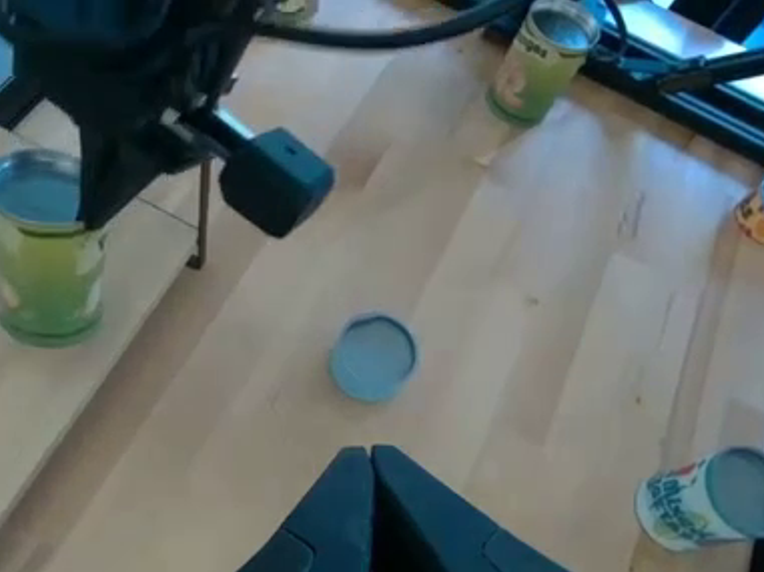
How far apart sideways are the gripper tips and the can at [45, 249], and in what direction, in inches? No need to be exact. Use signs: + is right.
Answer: -6
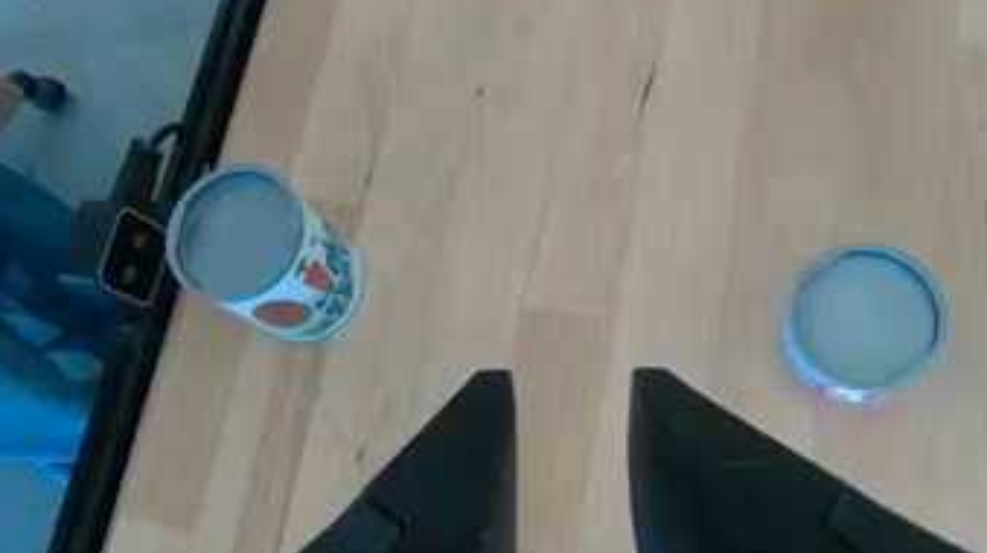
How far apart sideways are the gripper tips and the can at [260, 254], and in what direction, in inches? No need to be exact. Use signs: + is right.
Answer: -4
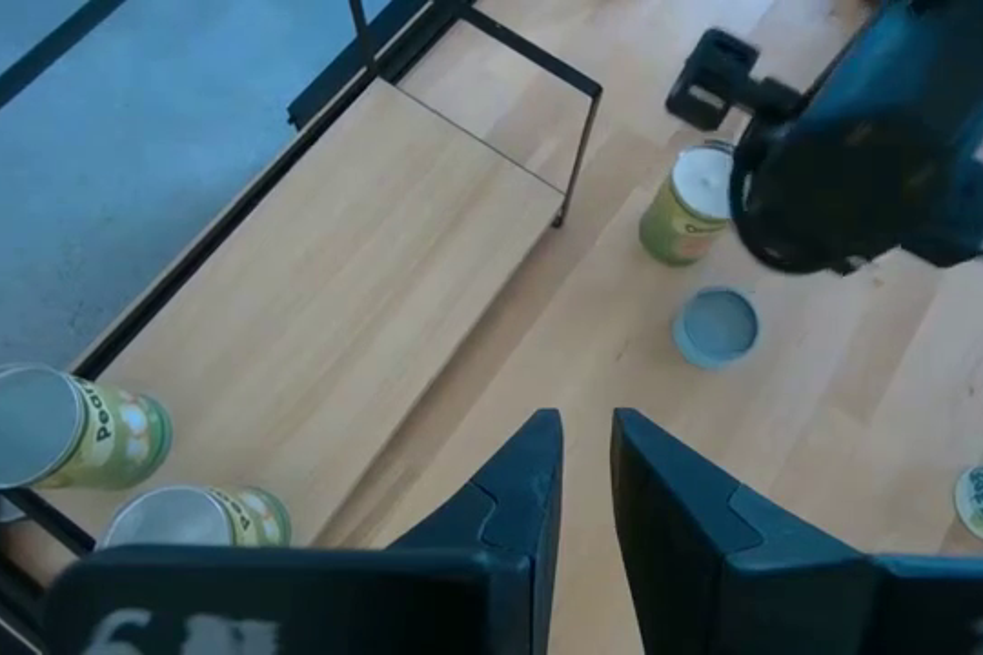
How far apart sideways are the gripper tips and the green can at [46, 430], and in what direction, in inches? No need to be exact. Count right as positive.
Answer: -11
